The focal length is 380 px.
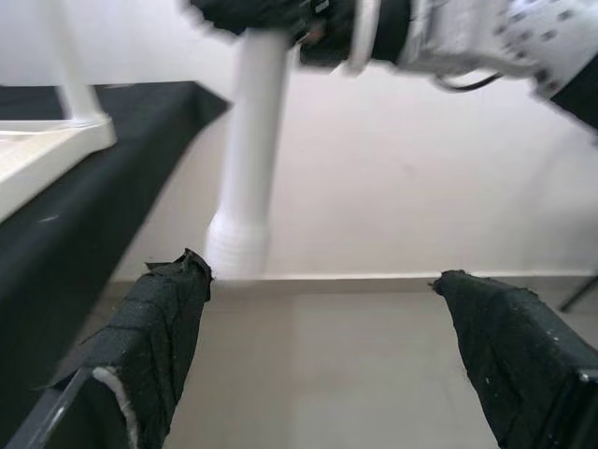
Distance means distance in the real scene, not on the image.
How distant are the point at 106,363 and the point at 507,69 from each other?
0.273 meters

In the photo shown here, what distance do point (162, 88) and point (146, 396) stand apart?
2.974 ft

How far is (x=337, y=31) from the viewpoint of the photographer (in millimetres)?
224

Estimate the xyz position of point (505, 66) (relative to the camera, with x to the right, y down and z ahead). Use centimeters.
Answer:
(12.8, -9.9, 24.1)

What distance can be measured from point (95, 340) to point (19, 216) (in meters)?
0.461

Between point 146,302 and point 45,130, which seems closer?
point 146,302

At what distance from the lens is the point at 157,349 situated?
2.74 inches

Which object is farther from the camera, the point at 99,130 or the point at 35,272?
the point at 99,130

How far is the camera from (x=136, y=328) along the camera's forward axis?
0.216ft

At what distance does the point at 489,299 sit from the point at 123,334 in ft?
0.243

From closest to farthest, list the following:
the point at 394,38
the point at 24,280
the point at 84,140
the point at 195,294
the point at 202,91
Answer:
the point at 195,294
the point at 394,38
the point at 24,280
the point at 84,140
the point at 202,91

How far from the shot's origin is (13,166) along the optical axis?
0.462 m

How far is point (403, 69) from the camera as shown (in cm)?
25.0

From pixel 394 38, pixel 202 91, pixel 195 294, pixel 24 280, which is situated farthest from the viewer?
pixel 202 91

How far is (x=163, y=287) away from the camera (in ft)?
0.258

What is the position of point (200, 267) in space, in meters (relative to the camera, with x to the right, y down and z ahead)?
(-0.026, 0.011, 0.095)

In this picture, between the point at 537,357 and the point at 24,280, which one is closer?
the point at 537,357

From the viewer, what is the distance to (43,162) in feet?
1.591

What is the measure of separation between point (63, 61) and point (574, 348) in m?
0.638

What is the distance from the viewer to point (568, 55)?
0.222m

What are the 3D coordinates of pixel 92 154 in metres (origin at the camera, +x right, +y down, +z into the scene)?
(-0.324, -0.102, 0.574)

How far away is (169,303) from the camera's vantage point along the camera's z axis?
7.6cm

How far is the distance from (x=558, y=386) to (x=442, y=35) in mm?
221
